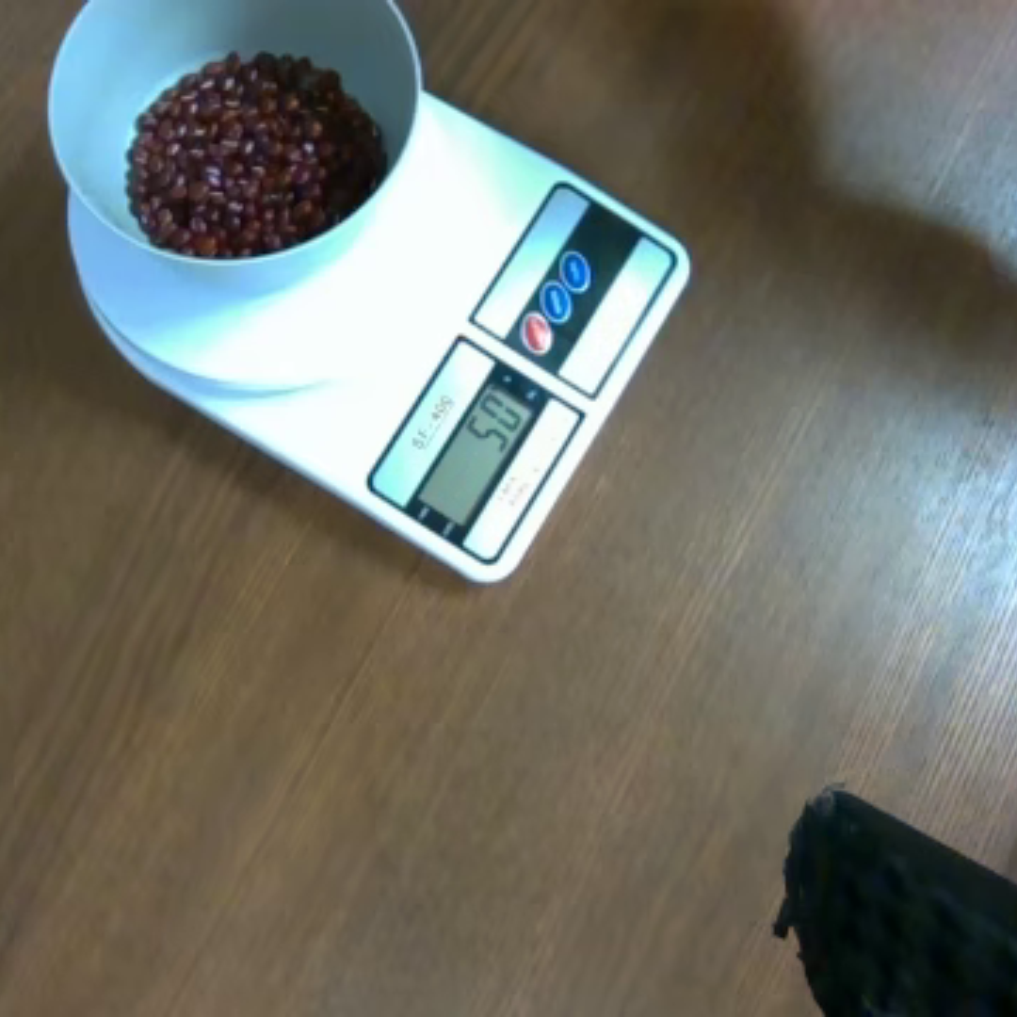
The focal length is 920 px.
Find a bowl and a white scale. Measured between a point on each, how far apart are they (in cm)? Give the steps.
Bowl: pixel (139, 43), depth ≈ 32.0 cm
White scale: pixel (422, 377), depth ≈ 33.8 cm
Offset across the image ≈ 15.2 cm
Depth offset = 33.8 − 32.0 = 1.8 cm
Total distance = √(offset across the image² + depth offset²) = √(15.2² + 1.8²) = 15.3 cm
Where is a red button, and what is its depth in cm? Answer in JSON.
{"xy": [535, 329], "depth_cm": 34.4}
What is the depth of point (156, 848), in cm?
33.1
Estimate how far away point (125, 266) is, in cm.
33.2
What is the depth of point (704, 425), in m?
0.354
